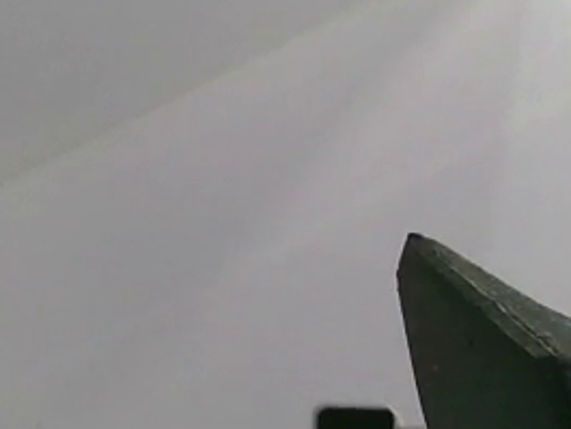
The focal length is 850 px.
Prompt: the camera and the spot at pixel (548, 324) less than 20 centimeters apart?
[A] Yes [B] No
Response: [A]

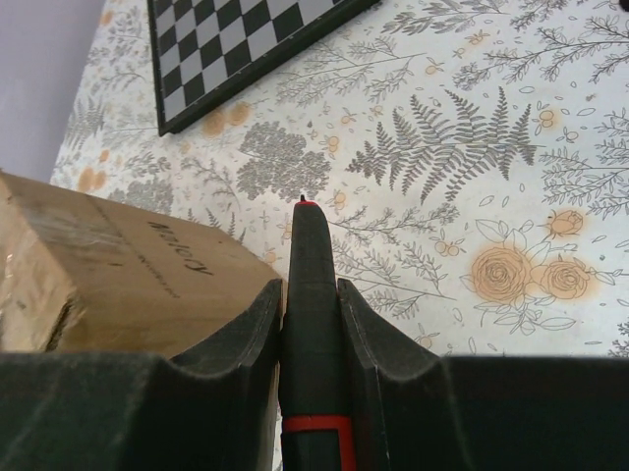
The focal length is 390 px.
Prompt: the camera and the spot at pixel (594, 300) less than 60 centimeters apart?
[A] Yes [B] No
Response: [A]

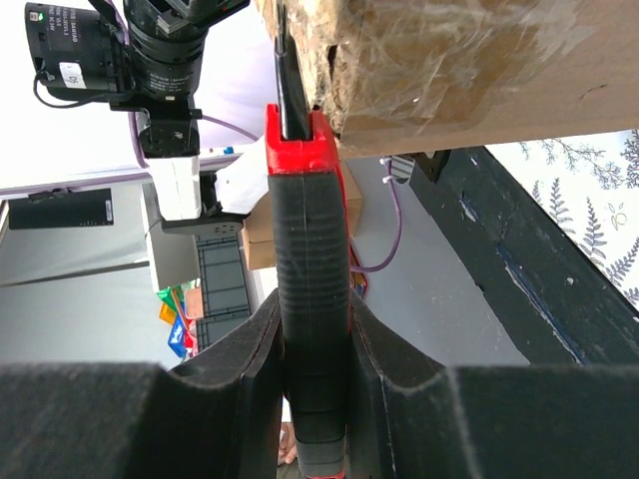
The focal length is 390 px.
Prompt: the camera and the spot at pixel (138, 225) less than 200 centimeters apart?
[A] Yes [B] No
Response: [B]

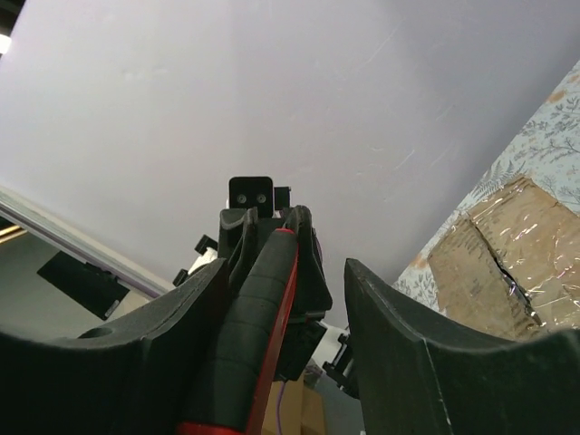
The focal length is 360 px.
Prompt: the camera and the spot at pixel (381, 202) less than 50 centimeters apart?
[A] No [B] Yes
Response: [A]

